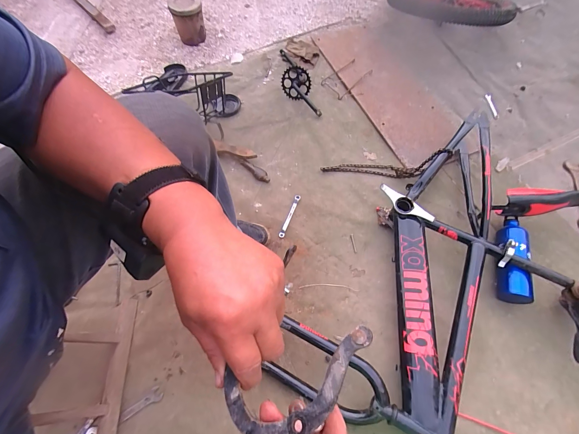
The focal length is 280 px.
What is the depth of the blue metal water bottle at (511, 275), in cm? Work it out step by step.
Opposite edges: (514, 217), (514, 303)
True size across the view ≈ 22.0 cm
Size in the image = 303 - 217 = 86 px
Depth = focal length × true size / size in the image = 280 × 22.0 / 86 = 71.6 cm
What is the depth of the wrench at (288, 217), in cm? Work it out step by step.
Opposite edges: (298, 195), (280, 238)
True size across the view ≈ 13.6 cm
Size in the image = √((298 - 280)² + (238 - 195)²) = 47 px
Depth = focal length × true size / size in the image = 280 × 13.6 / 47 = 81.0 cm
